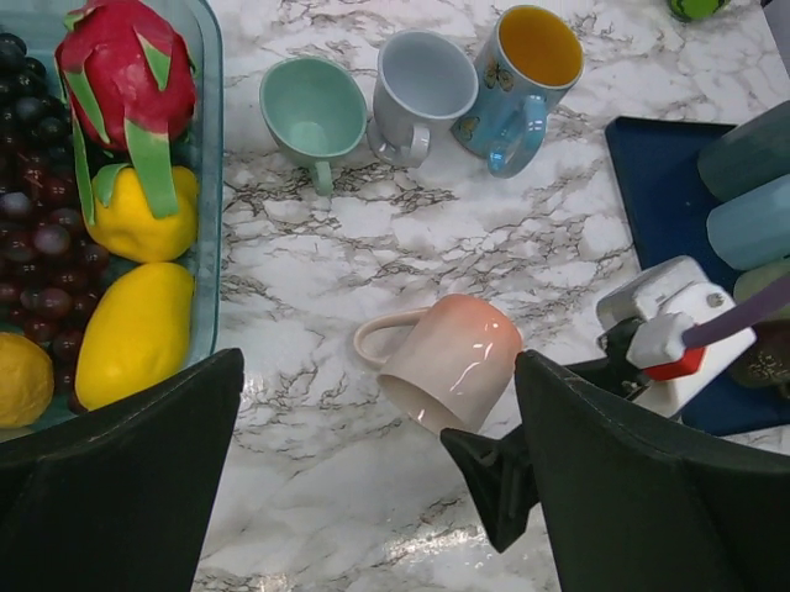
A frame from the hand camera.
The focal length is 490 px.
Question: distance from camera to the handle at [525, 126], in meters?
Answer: About 0.404 m.

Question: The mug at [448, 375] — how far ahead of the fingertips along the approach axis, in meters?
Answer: Approx. 0.094 m.

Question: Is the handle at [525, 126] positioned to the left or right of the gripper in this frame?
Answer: I'm going with right.

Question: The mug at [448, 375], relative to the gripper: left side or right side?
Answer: I'd say right.

